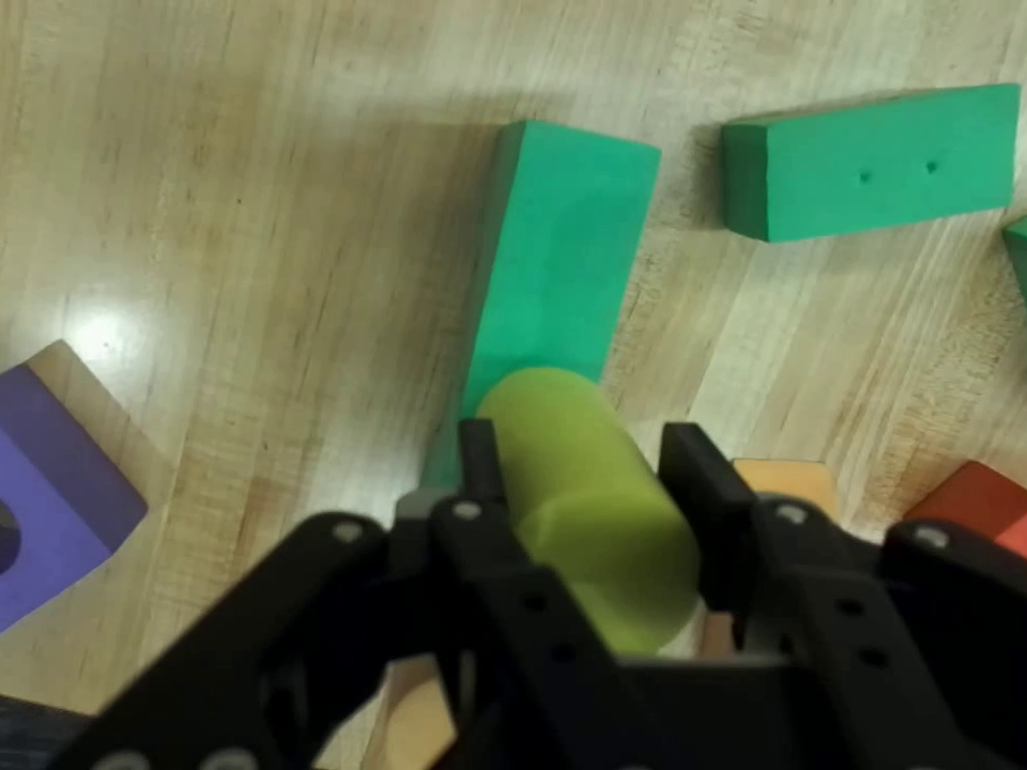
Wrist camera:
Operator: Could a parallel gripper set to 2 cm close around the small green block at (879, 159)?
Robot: No.
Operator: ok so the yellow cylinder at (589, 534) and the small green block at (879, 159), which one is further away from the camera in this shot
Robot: The small green block.
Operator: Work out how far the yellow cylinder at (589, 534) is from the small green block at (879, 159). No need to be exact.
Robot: 17 cm.
